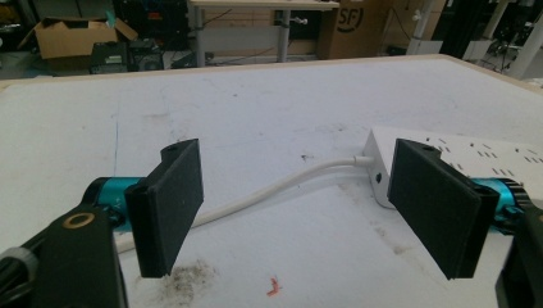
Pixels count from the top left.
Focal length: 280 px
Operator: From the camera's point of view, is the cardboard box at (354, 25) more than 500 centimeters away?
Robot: No.
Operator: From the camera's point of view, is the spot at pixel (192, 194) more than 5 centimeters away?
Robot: Yes.
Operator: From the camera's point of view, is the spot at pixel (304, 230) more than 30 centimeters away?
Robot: No.
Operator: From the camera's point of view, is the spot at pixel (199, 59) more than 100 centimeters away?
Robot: Yes.
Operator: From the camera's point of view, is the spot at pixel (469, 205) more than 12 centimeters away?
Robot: No.
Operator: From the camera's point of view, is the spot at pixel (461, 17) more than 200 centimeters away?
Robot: No.
